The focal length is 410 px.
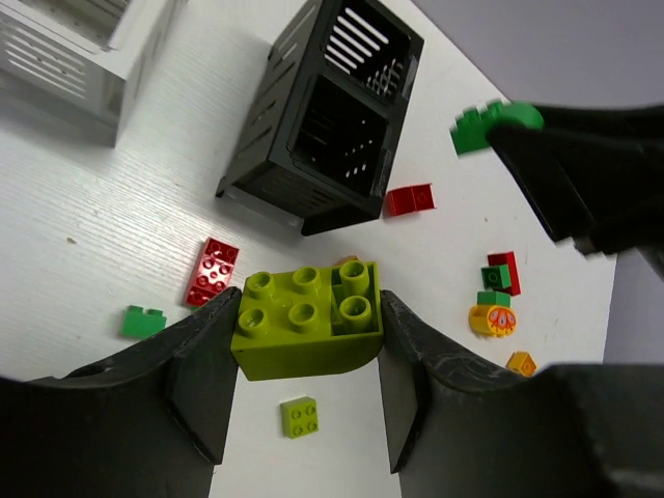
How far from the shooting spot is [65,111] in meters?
0.341

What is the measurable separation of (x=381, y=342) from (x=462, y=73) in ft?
1.984

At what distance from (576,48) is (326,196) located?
45.8cm

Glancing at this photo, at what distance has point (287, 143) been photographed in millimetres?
299

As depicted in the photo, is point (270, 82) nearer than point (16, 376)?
No

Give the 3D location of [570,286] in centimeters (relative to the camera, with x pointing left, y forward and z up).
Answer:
(-43.4, 71.3, -6.0)

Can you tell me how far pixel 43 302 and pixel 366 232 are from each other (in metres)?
0.330

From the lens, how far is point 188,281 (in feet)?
1.246

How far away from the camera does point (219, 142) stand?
0.408 m

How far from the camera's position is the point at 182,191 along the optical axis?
385 mm

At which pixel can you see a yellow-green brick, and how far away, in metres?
[304, 320], 0.117 metres

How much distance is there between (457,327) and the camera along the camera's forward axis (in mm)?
557

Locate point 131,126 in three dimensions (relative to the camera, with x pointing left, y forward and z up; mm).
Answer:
(175, 367, 115)

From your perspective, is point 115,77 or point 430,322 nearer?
point 115,77

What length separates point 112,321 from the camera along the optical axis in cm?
34.5

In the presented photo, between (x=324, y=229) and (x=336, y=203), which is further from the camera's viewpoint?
(x=324, y=229)

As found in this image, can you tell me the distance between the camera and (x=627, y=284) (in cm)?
82.4

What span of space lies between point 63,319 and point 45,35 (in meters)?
0.210
